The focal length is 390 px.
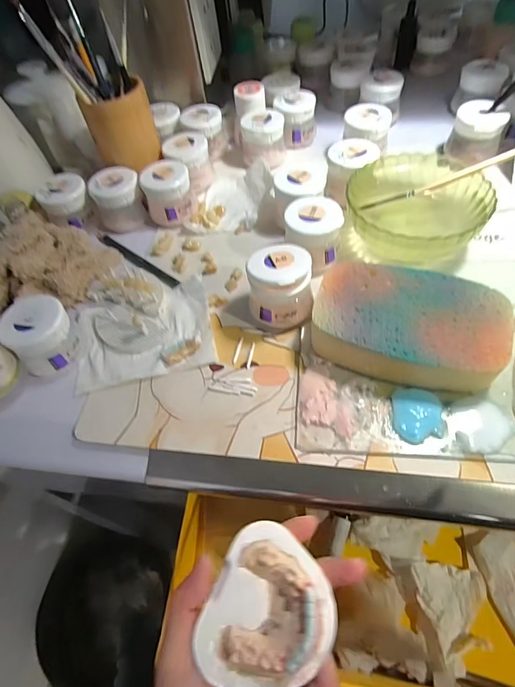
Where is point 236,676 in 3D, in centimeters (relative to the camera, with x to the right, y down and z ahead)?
(-1.1, 17.3, 20.3)

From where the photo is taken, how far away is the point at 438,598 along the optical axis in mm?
364

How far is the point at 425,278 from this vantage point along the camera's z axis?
303mm

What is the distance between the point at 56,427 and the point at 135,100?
0.32 metres

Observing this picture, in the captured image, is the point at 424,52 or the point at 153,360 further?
the point at 424,52

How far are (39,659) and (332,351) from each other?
2.975 ft

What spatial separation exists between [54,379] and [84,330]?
1.94 inches

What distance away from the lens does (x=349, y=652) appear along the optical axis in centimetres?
35.3

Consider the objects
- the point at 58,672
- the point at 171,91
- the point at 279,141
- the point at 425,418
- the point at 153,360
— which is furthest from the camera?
the point at 58,672

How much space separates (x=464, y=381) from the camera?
258 mm

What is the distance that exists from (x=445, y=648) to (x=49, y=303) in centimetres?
45.1

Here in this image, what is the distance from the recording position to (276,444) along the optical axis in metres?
0.28

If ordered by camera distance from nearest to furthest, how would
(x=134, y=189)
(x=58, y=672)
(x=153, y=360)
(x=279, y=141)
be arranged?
1. (x=153, y=360)
2. (x=134, y=189)
3. (x=279, y=141)
4. (x=58, y=672)

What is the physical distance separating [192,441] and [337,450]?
103 mm

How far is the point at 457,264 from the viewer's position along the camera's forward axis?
0.35 meters

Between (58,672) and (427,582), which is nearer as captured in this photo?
(427,582)

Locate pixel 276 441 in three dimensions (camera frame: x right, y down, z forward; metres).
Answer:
(0.013, 0.070, 0.276)

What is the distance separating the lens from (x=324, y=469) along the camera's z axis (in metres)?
0.27

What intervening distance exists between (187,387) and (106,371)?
0.07 metres

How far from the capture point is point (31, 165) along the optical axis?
419 millimetres

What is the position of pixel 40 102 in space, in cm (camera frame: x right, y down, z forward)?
(-25.2, -27.9, 45.2)

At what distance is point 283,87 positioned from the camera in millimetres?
494

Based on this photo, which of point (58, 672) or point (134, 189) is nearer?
point (134, 189)
